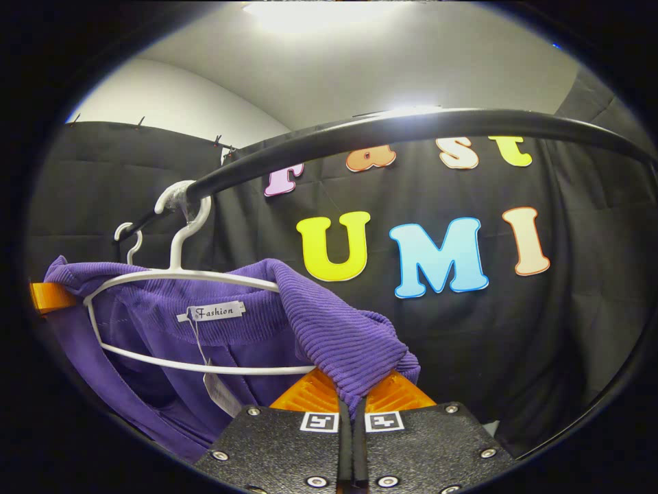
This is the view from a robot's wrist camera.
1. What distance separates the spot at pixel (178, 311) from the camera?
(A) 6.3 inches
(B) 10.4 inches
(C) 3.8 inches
A
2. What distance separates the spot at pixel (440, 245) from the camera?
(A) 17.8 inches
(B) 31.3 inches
B
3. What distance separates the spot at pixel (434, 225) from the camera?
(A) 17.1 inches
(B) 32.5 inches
B
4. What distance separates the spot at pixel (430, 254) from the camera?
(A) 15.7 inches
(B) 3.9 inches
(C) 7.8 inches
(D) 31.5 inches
D
